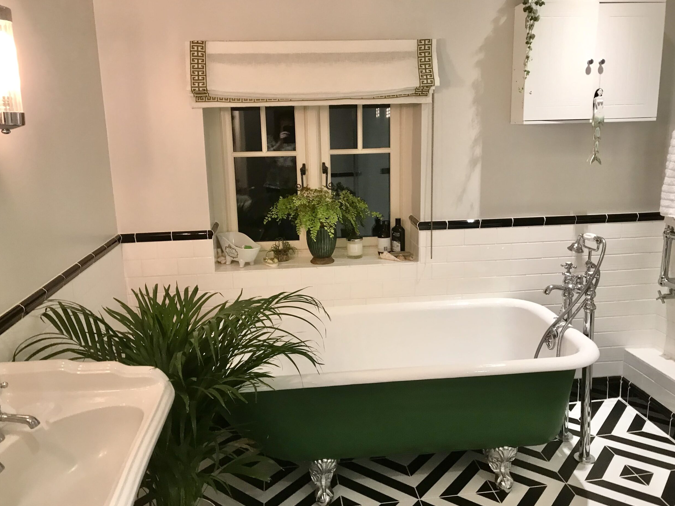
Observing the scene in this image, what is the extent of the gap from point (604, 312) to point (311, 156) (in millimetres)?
1957

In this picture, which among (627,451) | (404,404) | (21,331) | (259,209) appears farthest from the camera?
(259,209)

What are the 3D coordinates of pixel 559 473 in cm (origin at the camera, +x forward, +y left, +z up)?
(272, -106, -105)

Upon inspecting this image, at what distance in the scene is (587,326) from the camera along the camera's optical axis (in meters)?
2.84

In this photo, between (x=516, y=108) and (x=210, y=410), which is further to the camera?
(x=516, y=108)

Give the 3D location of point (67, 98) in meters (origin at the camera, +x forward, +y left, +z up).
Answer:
(2.39, 1.12, 0.64)

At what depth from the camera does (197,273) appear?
10.2 feet

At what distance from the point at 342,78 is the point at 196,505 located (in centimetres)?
207

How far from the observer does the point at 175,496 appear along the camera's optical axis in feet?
6.70

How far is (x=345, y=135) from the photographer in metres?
3.39

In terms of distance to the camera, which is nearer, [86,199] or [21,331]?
[21,331]

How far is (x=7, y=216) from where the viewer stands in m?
1.80

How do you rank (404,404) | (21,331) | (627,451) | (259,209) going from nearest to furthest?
(21,331) < (404,404) < (627,451) < (259,209)

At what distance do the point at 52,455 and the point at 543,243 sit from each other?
2.69 metres

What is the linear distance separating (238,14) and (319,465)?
7.20 feet

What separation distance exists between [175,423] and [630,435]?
93.7 inches

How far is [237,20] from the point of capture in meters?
2.88

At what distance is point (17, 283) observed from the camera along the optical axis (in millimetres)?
1834

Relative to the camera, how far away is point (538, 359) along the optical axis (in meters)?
2.40

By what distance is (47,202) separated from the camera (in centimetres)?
210

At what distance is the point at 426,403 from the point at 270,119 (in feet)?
6.04

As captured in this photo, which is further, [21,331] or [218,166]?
[218,166]

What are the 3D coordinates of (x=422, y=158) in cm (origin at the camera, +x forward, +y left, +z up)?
(311, -46, 51)
